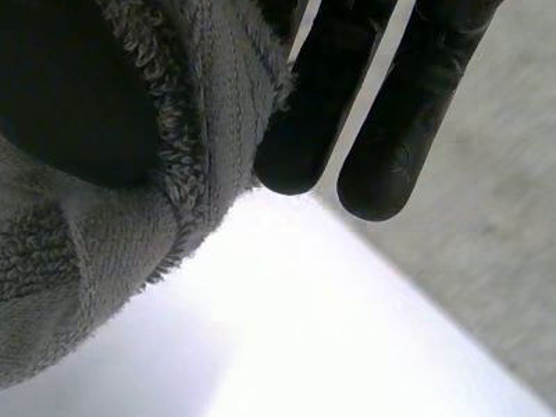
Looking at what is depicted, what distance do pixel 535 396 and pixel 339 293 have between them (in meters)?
0.292

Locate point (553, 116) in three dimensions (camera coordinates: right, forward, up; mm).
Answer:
(279, 596, 94)

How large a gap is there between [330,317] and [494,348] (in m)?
0.270

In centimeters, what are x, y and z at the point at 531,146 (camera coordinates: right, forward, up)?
(26.3, 60.9, 6.5)

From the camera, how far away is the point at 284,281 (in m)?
0.511

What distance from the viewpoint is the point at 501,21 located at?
23.15 inches

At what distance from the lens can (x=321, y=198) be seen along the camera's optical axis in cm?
68.7

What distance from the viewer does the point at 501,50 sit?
0.595m

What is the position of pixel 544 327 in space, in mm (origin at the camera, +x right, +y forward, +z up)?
(295, 654, -133)

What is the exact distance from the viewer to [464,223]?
0.651 meters

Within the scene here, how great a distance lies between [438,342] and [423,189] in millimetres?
171

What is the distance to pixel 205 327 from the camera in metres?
0.406

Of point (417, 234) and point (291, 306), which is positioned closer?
point (291, 306)

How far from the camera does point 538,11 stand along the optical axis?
57.6 cm

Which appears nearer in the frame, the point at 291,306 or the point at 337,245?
the point at 291,306

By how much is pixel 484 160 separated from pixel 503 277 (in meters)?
0.136

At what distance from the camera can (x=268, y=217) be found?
0.576 metres

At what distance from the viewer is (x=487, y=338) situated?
2.222 feet

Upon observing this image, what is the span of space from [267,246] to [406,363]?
0.168 meters

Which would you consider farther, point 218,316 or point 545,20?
point 545,20

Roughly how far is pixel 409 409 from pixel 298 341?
0.109 metres
